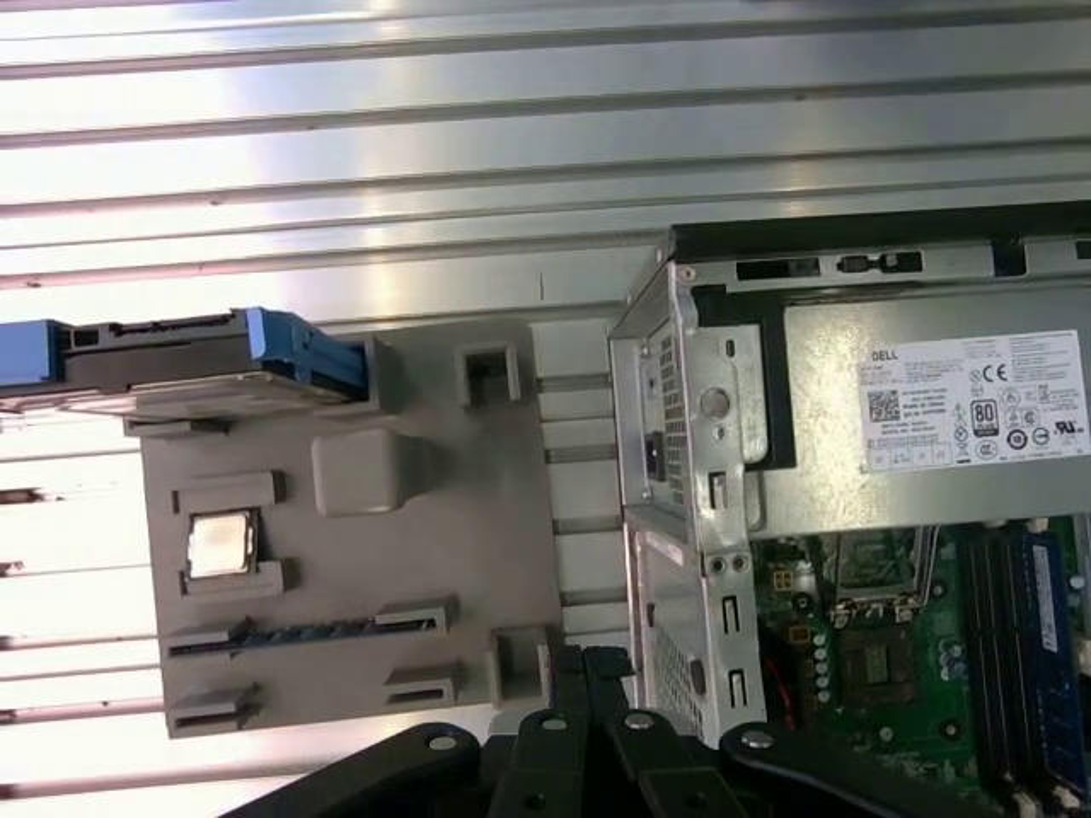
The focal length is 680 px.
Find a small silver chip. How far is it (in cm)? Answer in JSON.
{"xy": [222, 537], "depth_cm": 35.6}
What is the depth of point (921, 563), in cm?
35.3
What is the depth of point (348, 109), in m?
0.383
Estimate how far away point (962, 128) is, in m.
0.392
